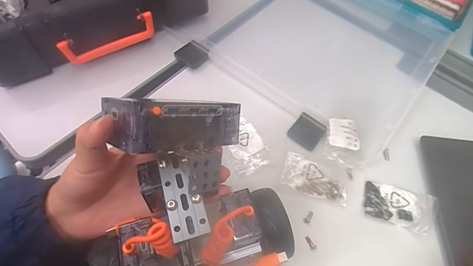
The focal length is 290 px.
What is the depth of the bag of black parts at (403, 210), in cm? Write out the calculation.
Edge pixels: (362, 199), (433, 218)
True size ≈ 7.9 cm
Size in the image = sqrt((433 - 362)^2 + (218 - 199)^2) = 73 px
Distance from the camera = focal length * true size / size in the image = 290 * 7.9 / 73 = 31.4 cm
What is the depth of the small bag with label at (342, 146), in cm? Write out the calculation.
Edge pixels: (346, 118), (346, 167)
True size ≈ 5.8 cm
Size in the image = 167 - 118 = 49 px
Distance from the camera = focal length * true size / size in the image = 290 * 5.8 / 49 = 34.3 cm
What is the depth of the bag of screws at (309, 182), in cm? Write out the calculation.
Edge pixels: (282, 169), (346, 195)
True size ≈ 7.7 cm
Size in the image = sqrt((346 - 282)^2 + (195 - 169)^2) = 69 px
Distance from the camera = focal length * true size / size in the image = 290 * 7.7 / 69 = 32.4 cm
